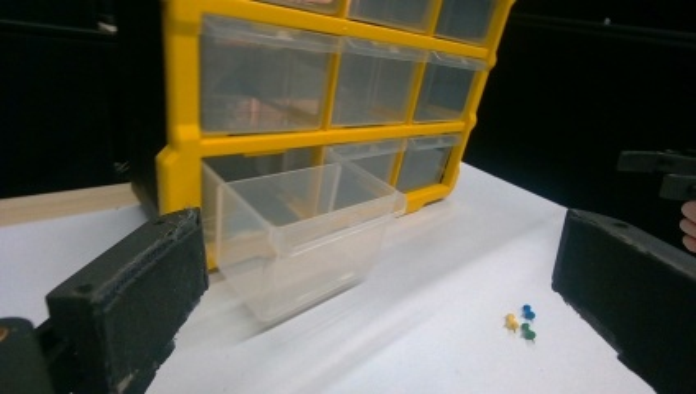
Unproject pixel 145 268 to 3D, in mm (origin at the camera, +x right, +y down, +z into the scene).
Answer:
(-37, 13, 64)

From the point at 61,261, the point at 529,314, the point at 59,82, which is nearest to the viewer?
the point at 61,261

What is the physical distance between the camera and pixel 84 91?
1.12 m

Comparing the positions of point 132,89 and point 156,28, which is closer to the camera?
point 156,28

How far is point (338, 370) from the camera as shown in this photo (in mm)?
249

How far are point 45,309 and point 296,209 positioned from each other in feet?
0.63

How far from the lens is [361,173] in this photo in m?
0.30

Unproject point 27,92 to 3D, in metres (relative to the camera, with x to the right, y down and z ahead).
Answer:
(-0.926, -0.302, 1.021)

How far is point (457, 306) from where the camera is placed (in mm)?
332

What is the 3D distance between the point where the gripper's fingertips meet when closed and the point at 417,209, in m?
0.39

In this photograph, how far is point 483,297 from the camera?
1.148ft

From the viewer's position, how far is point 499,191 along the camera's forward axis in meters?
0.62

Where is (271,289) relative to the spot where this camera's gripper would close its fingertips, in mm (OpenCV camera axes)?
(-59, 53, 117)

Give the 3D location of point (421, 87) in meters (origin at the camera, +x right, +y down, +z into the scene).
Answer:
(0.082, -0.123, 0.398)

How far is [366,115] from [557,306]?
0.27 metres

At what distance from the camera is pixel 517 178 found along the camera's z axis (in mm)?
1224

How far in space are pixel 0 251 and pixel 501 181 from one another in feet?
2.25

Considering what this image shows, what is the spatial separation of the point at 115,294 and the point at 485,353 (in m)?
0.29

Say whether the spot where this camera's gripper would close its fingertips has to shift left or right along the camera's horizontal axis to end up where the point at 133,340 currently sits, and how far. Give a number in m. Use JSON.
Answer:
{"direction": "left", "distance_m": 0.047}

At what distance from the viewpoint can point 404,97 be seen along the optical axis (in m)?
0.39

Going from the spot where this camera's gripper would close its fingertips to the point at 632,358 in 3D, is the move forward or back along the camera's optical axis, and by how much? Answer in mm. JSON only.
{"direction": "back", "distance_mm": 42}

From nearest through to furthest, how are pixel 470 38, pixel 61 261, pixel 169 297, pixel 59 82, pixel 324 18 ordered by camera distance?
pixel 169 297 → pixel 324 18 → pixel 61 261 → pixel 470 38 → pixel 59 82

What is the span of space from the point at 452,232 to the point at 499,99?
0.94m

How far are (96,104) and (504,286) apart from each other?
132.1 centimetres

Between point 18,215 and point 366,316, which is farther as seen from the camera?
point 18,215

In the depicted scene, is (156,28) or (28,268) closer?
(156,28)

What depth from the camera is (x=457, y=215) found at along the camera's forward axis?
505 millimetres
